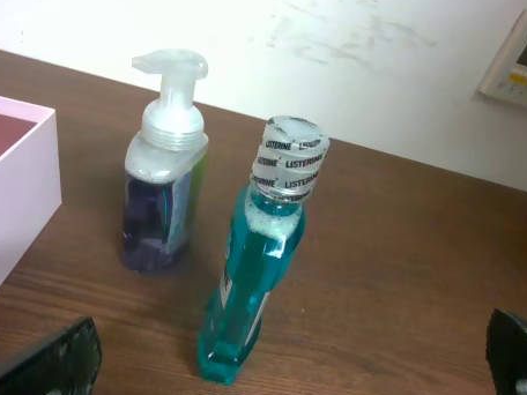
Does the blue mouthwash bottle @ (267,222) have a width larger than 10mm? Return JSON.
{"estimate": true}
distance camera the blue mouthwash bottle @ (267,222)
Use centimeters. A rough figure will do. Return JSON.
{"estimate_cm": 19}
